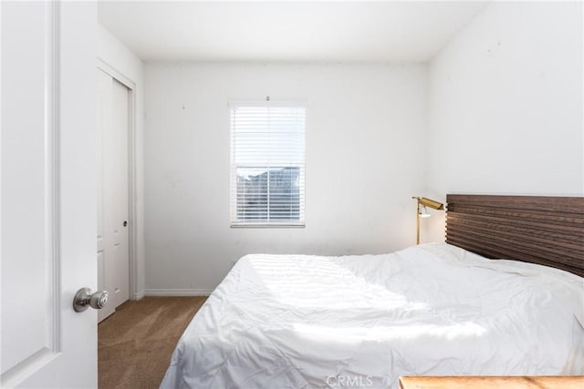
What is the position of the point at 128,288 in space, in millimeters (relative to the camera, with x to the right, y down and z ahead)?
(-1758, 1009, 3281)

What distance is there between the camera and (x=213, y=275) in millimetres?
3453

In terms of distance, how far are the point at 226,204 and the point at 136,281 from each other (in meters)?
1.27

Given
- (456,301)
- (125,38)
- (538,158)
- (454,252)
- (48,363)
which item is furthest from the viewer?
(125,38)

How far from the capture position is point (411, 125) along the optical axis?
345 centimetres

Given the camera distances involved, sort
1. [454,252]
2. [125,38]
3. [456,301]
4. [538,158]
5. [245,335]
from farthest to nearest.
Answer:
[125,38], [454,252], [538,158], [456,301], [245,335]

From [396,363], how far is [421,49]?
301 cm

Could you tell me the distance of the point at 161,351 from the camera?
229 cm

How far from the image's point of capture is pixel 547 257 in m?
1.78

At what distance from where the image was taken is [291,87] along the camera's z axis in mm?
3422

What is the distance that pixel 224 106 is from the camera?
3.42 m

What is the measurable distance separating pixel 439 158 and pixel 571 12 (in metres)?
1.61

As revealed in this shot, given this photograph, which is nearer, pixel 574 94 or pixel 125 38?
pixel 574 94

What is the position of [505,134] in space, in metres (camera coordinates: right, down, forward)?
(1.56, -0.44, 2.22)

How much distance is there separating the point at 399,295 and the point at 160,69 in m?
3.30

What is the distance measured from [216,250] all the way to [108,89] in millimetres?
1920

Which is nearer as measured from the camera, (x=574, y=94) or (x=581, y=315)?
(x=581, y=315)

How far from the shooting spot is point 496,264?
6.20 feet

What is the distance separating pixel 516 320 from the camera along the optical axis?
1.36 m

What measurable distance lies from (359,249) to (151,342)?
2.22 m

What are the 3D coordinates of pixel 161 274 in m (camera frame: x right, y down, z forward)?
(-1.47, 0.91, 3.46)

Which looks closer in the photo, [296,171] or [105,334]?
[105,334]

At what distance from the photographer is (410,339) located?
1295 millimetres
